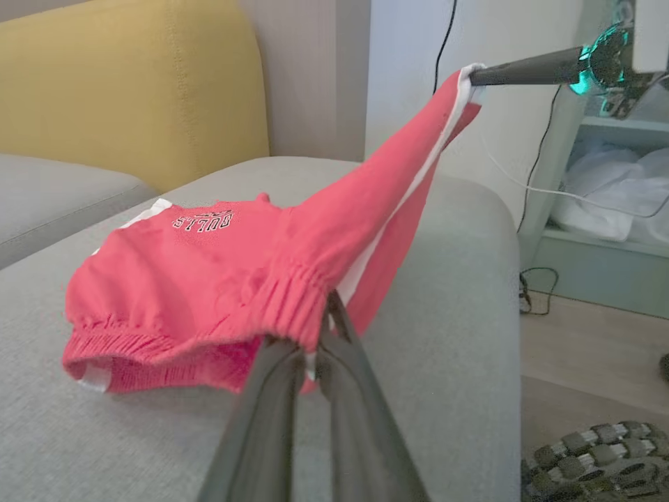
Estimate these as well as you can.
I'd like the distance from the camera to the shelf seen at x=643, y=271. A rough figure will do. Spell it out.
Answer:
thirty-two inches
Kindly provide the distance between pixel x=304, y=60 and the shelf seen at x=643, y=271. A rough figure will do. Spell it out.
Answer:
thirty-seven inches
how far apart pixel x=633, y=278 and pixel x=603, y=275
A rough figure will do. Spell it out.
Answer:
two inches
